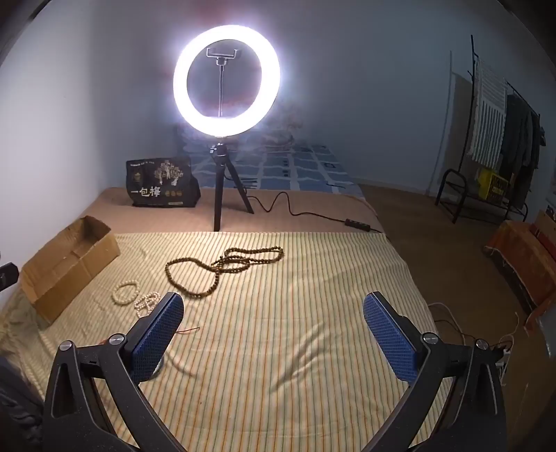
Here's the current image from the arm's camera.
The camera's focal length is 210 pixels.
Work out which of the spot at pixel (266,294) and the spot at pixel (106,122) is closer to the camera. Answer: spot at pixel (266,294)
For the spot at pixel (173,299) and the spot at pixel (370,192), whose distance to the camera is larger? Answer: spot at pixel (370,192)
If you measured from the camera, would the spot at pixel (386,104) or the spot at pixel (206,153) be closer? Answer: spot at pixel (206,153)
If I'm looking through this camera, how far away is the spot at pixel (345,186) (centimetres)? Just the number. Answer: 80.1
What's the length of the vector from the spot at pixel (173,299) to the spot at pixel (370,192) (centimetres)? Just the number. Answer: 179.2
